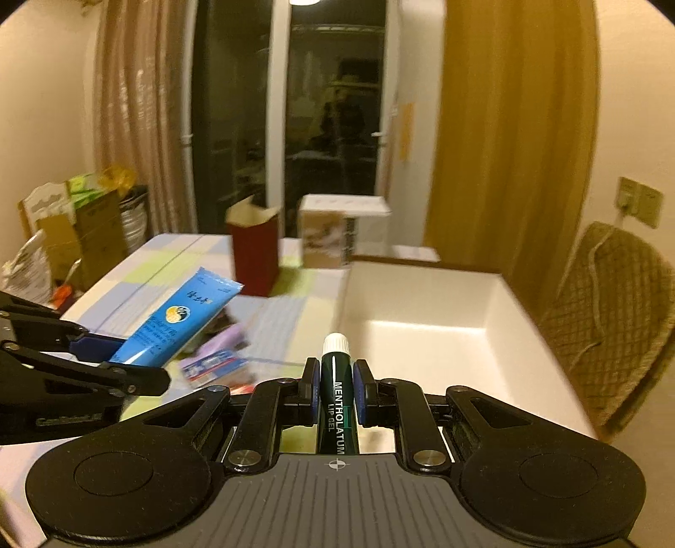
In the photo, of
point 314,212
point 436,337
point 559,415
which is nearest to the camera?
point 559,415

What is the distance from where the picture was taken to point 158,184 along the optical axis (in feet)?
4.948

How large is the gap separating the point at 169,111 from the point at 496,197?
66.75 inches

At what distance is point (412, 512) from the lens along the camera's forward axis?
43 mm

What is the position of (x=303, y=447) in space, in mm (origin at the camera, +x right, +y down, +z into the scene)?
(-35, 169, 311)

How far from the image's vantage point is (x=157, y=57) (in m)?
1.152

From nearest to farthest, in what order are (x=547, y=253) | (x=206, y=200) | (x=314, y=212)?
(x=314, y=212), (x=547, y=253), (x=206, y=200)

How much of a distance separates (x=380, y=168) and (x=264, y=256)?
132.0 cm

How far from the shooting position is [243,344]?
1.540ft

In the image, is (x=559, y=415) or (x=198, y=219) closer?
(x=559, y=415)

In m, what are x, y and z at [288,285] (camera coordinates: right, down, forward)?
(-0.095, -0.012, 0.627)

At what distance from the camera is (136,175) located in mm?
1491

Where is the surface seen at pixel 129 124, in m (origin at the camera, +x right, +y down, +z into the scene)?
(-1.229, -0.990, 1.375)

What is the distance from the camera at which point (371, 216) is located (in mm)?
636

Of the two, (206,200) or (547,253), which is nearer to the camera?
(547,253)

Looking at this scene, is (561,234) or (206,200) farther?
(206,200)

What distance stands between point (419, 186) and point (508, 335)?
590 mm

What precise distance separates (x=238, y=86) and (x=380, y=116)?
87.7 cm

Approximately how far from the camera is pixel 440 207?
2.544 ft

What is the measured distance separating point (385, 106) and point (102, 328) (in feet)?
5.394

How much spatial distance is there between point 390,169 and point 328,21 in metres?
1.005

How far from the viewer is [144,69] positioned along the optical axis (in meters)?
1.173

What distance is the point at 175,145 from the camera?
1539 mm
